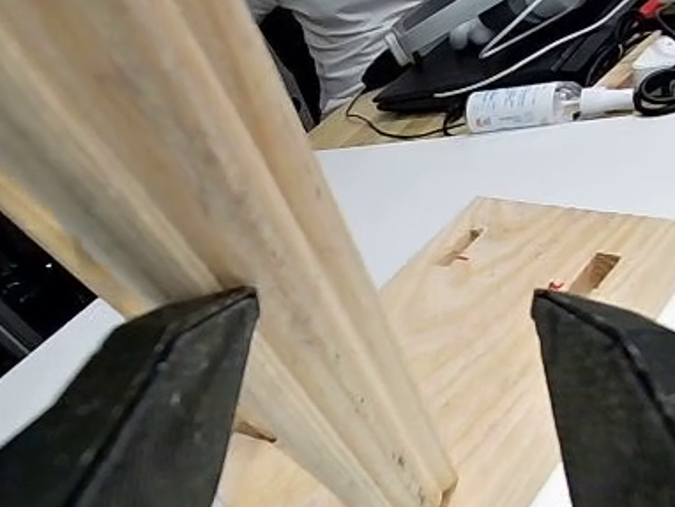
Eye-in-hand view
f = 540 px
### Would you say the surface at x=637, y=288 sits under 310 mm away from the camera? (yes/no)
yes

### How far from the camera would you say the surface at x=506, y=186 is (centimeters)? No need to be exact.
41

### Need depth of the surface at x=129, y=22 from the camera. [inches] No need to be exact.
3

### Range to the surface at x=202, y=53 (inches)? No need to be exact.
3

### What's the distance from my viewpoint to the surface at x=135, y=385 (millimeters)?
65

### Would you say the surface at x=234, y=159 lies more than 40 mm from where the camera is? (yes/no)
yes

